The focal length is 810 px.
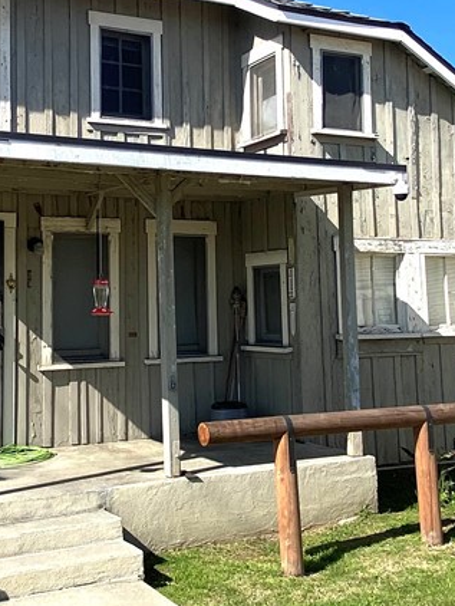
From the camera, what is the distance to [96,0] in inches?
332

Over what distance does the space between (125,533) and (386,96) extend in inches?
245

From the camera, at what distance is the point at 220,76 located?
9415mm

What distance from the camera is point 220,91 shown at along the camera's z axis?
9383mm

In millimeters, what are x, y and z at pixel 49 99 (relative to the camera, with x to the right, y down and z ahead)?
(-1858, -2127, 8157)

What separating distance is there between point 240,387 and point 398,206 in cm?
291

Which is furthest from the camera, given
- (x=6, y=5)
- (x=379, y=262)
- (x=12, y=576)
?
(x=379, y=262)

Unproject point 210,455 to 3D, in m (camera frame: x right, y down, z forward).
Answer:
(-0.19, 1.51, 8.28)

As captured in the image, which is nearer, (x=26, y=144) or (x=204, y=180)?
(x=26, y=144)

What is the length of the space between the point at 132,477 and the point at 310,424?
62.7 inches

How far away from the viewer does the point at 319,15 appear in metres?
9.21

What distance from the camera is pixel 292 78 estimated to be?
9116 mm

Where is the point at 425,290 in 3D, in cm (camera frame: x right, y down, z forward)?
(239, -18, 1017)

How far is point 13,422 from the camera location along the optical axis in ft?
26.6

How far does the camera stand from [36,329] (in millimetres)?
8256

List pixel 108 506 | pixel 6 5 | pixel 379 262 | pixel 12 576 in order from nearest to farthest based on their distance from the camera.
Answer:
pixel 12 576
pixel 108 506
pixel 6 5
pixel 379 262

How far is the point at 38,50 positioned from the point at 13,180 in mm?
1568

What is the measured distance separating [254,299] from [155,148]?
3.46 metres

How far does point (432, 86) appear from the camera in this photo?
34.1ft

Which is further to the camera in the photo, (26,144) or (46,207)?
(46,207)

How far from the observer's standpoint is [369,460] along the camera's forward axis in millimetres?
8185

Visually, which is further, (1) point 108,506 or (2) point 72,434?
(2) point 72,434

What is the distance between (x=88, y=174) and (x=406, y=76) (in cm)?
493
